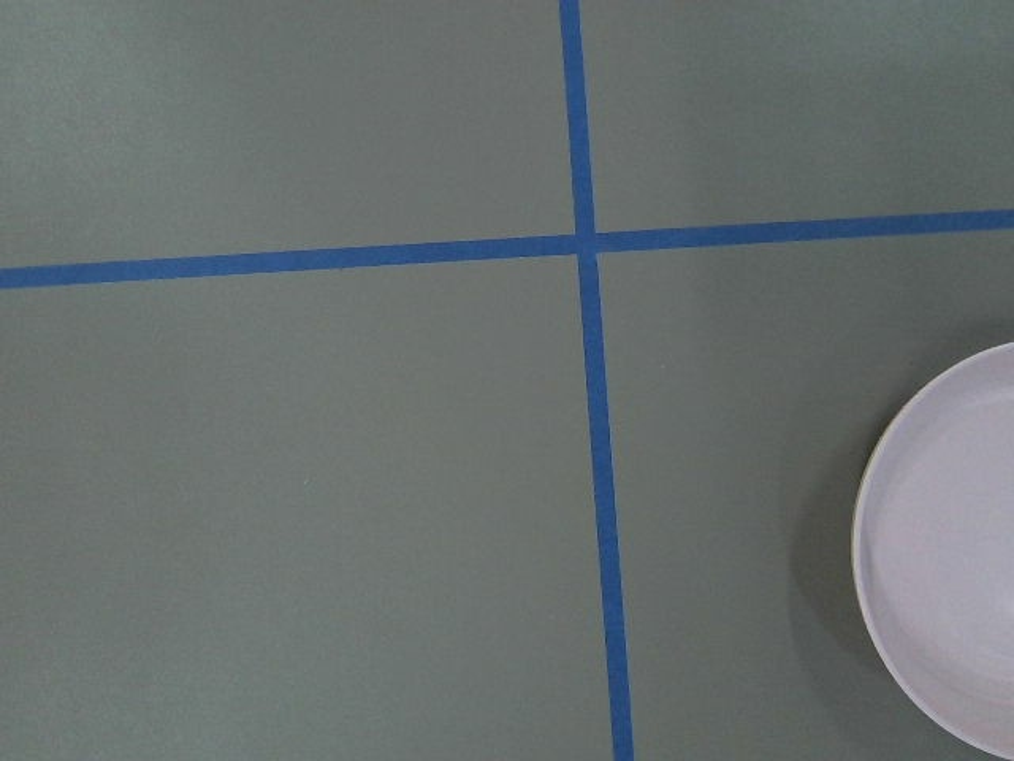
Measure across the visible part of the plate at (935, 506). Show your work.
Real size ≈ 15.8 cm
Edges: (933, 381), (933, 717)
Apparent size = 717 - 381 = 336 px
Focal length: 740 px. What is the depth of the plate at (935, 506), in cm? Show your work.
Depth = focal length * real size / apparent size = 740 * 15.8 / 336 = 34.8 cm
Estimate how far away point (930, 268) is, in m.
0.375
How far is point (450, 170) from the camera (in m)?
0.373
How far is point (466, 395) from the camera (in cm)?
36.9
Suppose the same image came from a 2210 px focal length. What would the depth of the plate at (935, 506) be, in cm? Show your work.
Depth = focal length * real size / apparent size = 2210 * 15.8 / 336 = 103.9 cm
